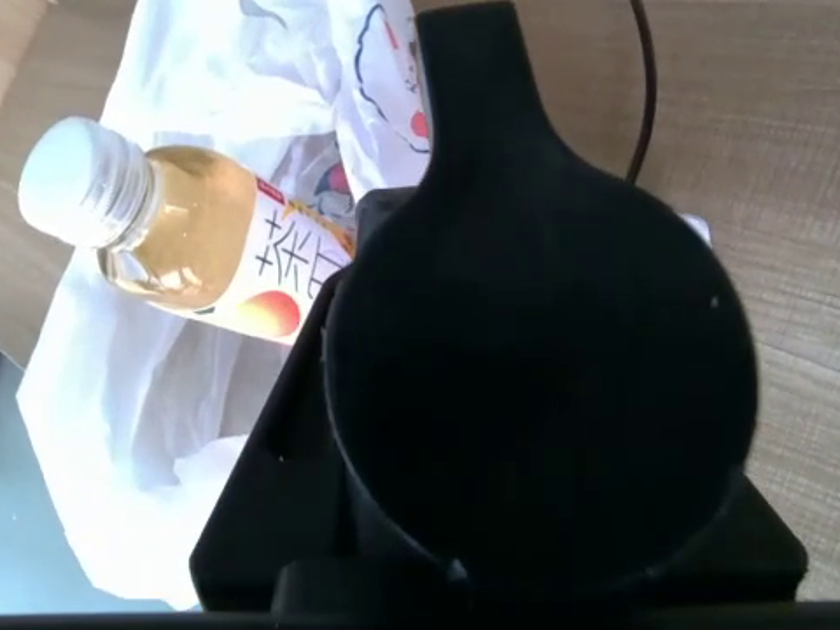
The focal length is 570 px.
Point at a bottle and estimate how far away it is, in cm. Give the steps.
Location: (177, 237)
Edges: (144, 298), (216, 153)
Span in the image = sqrt((216 - 144)^2 + (298 - 153)^2) = 162 px
Actual span: about 6.2 cm
Distance = focal length * actual span / span in the image = 570 * 6.2 / 162 = 21.8 cm
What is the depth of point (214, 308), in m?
0.22
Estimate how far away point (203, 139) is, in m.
0.34
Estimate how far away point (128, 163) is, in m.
0.19
